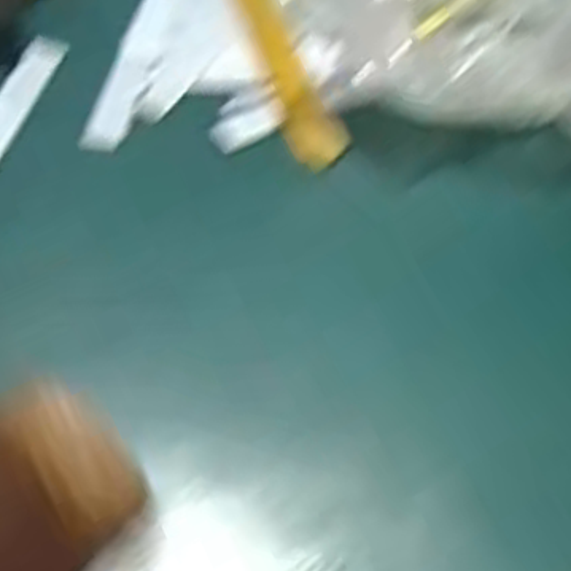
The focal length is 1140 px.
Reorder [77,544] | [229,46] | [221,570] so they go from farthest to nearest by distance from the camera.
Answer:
[229,46]
[221,570]
[77,544]

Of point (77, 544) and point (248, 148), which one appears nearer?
point (77, 544)

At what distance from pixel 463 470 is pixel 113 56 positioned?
0.739ft

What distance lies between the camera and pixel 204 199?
0.452 metres

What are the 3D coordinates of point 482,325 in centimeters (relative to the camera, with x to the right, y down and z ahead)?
(7.6, 1.5, 45.8)

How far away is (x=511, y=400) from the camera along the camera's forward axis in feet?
1.495

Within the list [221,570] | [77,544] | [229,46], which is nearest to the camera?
[77,544]

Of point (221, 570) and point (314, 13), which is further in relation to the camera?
point (314, 13)

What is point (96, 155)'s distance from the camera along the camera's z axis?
0.456 m

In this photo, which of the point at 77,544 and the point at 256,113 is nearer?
the point at 77,544

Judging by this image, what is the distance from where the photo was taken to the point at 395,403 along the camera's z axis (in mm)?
455

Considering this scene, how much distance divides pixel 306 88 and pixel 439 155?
0.064m

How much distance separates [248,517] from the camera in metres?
0.444

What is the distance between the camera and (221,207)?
1.482 ft

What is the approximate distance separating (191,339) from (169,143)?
8.1cm

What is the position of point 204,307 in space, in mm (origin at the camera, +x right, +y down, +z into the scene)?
(-32, 9, 443)

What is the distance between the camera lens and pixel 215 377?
1.458 feet

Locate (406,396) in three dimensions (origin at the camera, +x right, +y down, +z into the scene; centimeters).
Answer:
(4.6, 4.3, 45.6)

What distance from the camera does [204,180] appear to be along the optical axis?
1.499 ft

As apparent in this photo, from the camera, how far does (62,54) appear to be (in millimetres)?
486

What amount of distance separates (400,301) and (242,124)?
0.319 feet

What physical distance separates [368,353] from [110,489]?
32.4 centimetres

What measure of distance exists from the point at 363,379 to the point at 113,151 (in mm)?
135
